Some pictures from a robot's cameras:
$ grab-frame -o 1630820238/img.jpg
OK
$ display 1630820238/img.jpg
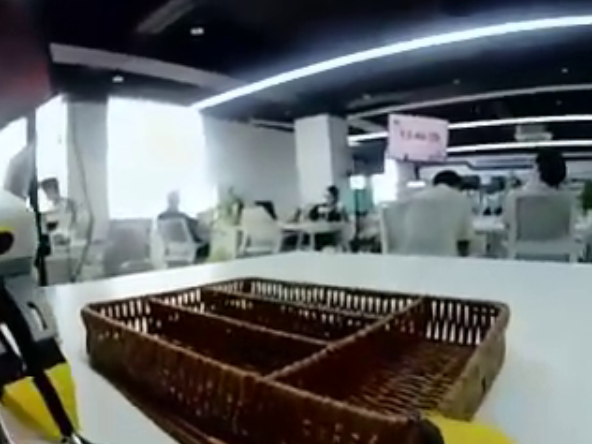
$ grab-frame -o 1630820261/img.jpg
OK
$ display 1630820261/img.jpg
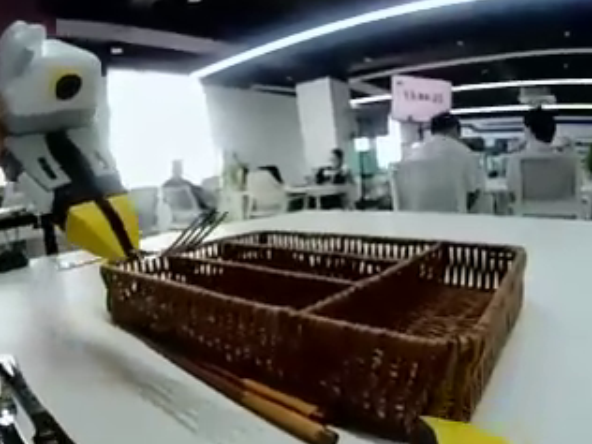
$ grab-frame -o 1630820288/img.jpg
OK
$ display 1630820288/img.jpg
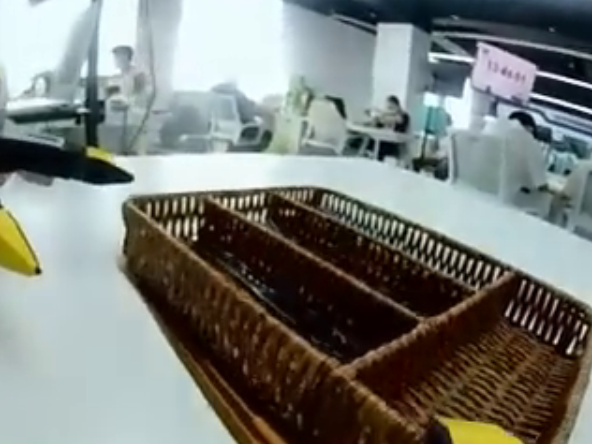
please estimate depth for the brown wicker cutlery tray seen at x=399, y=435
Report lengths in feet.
0.4

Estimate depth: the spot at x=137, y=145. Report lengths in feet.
7.7

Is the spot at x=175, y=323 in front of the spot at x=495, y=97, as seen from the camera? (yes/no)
Yes.

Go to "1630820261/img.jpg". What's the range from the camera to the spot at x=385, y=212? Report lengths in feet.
4.0

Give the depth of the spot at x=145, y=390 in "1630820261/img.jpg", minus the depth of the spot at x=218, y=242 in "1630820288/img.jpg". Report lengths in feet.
-0.5

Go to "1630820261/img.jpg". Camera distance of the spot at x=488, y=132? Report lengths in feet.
16.6

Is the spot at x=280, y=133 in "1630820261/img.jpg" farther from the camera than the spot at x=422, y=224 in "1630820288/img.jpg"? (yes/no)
Yes.

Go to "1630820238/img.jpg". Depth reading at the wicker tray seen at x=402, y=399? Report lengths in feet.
0.9

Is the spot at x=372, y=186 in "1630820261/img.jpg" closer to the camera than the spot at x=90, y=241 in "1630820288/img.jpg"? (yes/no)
No.

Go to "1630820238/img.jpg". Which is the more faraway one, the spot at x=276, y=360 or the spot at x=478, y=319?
spot at x=478, y=319

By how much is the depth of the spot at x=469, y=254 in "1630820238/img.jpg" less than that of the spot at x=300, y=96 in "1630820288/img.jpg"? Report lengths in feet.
6.2

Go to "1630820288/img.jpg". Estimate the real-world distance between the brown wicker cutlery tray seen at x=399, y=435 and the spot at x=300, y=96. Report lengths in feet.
14.0

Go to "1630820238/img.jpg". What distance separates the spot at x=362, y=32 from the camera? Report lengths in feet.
12.7

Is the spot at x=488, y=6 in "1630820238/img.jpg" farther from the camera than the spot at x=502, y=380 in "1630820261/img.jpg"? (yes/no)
Yes.

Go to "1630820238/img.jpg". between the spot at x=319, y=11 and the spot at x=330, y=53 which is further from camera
spot at x=330, y=53

